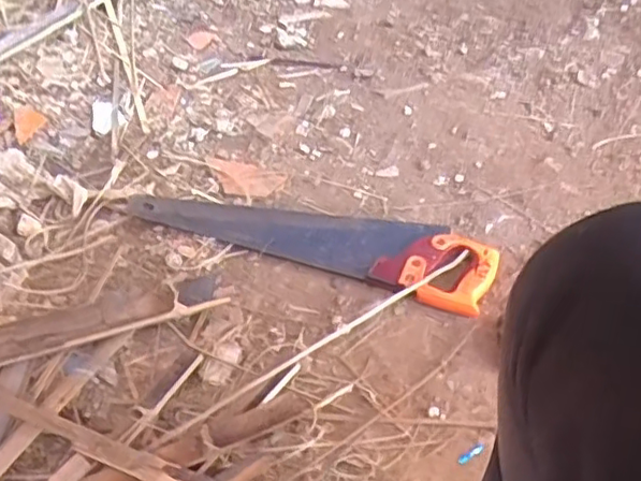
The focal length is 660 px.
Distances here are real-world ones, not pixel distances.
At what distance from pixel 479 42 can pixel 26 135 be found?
934 millimetres

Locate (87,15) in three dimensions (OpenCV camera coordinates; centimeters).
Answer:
(-49.5, -47.8, 141.0)

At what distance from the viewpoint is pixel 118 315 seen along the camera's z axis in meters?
0.81

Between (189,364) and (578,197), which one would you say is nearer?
(189,364)

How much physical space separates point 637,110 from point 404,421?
2.798 ft

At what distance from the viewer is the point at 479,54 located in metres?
1.41

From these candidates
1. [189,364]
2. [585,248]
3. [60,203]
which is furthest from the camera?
[60,203]

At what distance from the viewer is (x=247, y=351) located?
0.82m

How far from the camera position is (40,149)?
1095mm

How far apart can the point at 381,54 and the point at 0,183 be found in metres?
0.79

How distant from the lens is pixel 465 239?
93.1 cm

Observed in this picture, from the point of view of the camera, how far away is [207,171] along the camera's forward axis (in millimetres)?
1046

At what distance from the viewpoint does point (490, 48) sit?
1.43 meters

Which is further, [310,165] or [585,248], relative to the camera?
[310,165]

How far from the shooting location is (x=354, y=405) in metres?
0.77

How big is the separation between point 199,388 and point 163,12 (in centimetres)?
101.7

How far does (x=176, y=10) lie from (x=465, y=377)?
3.684 feet

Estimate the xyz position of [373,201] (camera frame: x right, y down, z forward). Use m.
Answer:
(0.082, -0.061, 1.028)

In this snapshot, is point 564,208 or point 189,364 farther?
point 564,208

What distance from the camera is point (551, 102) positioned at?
1.27m

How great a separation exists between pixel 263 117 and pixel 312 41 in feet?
1.21

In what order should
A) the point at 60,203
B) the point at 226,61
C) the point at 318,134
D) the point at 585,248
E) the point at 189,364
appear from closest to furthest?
the point at 585,248 < the point at 189,364 < the point at 60,203 < the point at 318,134 < the point at 226,61

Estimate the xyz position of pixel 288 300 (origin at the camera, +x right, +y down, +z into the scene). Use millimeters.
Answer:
(-43, 80, 886)
